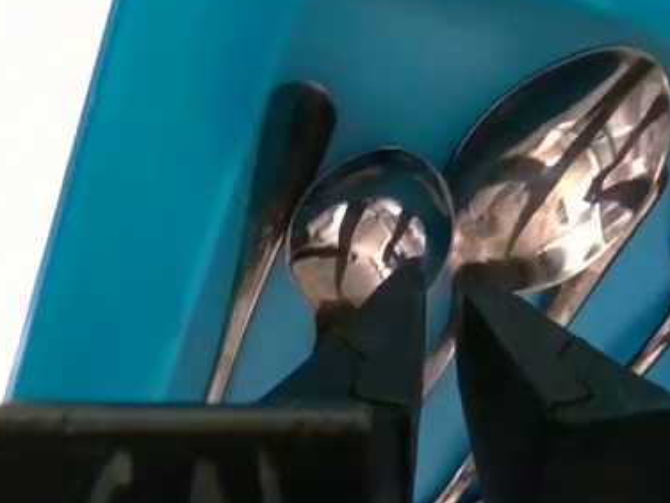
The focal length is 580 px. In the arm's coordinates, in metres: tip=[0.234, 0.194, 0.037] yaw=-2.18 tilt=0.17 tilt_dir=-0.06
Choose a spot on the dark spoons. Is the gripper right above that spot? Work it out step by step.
Dark spoons: at (555, 206)
Going straight down, the gripper lands at: (439, 263)
Error right in the image ~ 0.023 m
Error up in the image ~ 0.014 m
Image right, in the arm's axes = (cos(yaw), sin(yaw)) = (cos(-2.18), sin(-2.18)) = (-0.572, -0.820)
Image up, in the arm's axes = (-sin(yaw), cos(yaw)) = (0.820, -0.572)
Move = error right * image right + error up * image up = 0.023 * (-0.572, -0.820) + 0.014 * (0.820, -0.572) = (-0.002, -0.027) m
Goal = tip + move = (0.234, 0.194) + (-0.002, -0.027) = (0.232, 0.167) m
Length of the move = sqrt((-0.002)**2 + (-0.027)**2) = 0.027 m
Lined up (within 0.02 m)? 0.027 >= 0.02, so no
